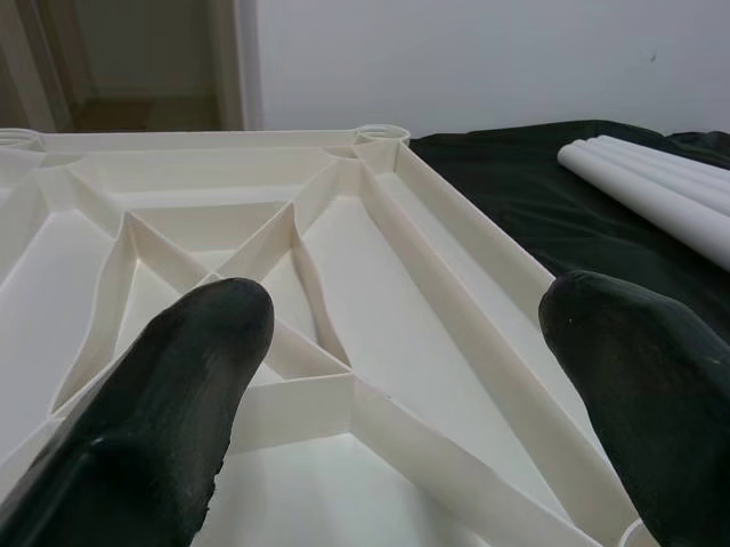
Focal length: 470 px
[request] Which is closer: the spot at pixel (165, 385), the spot at pixel (250, 350)?
[reply] Between the spot at pixel (165, 385) and the spot at pixel (250, 350), the one that comes first in depth is the spot at pixel (165, 385).
[request] How far does the spot at pixel (278, 278) lie from the point of view of this shot?
[reply] The distance from the camera to the spot at pixel (278, 278) comes out to 24.8 cm.
[request] Depth ordering question: the spot at pixel (616, 450) in front of the spot at pixel (374, 524) relative to the camera? Reply YES or NO.
[reply] YES.
[request] Say whether the spot at pixel (220, 393) is located less than 20 cm from the camera that shot this. Reply YES or NO.
[reply] YES.
[request] Guess how far the spot at pixel (554, 349) is from the lens.
[reply] The z-distance from the camera to the spot at pixel (554, 349) is 9.7 cm.
[request] Tell me how far it is between the spot at pixel (220, 393) and the spot at pixel (616, 450).
[reply] The direct distance between the spot at pixel (220, 393) and the spot at pixel (616, 450) works out to 6.6 cm.
[request] How far are the spot at pixel (554, 349) and the spot at pixel (374, 524) from each other?
[reply] The distance from the spot at pixel (554, 349) to the spot at pixel (374, 524) is 8.6 cm.
